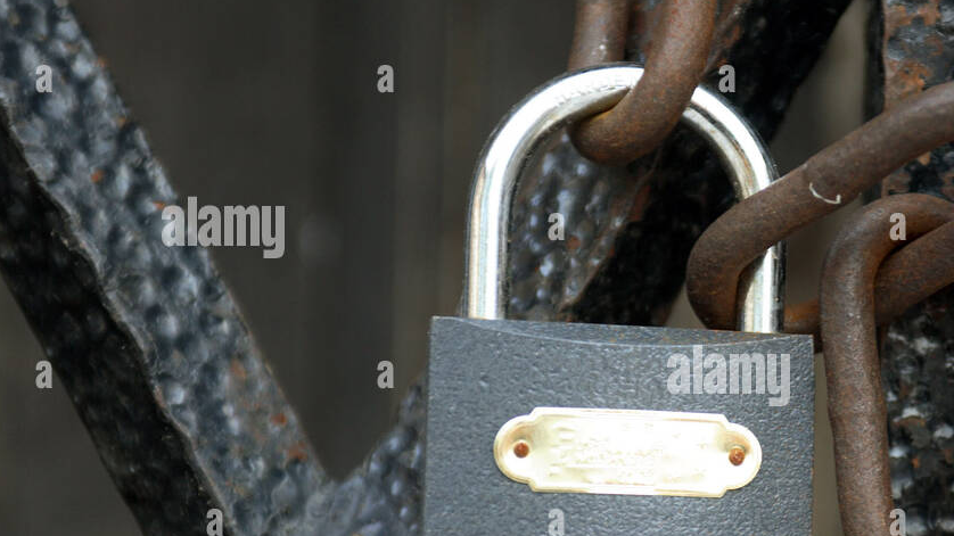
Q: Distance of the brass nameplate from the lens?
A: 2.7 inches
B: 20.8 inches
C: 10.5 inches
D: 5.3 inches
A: C
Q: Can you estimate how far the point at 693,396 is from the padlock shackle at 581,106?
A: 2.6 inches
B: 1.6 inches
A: B
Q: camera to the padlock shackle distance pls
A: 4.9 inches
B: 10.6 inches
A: B
